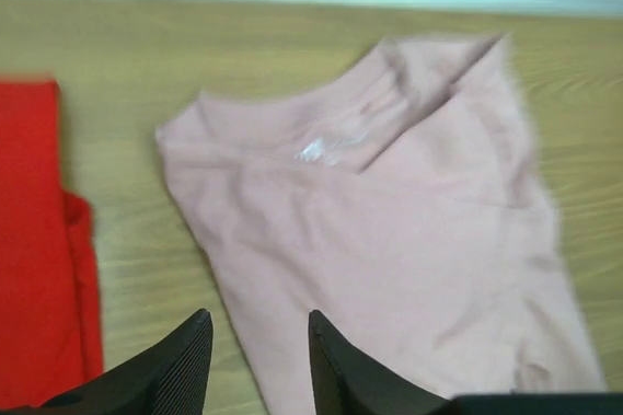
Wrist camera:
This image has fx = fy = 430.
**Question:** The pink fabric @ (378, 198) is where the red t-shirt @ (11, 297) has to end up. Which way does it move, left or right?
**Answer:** Right.

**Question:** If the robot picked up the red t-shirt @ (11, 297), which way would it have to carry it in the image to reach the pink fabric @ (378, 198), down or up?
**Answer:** Up.

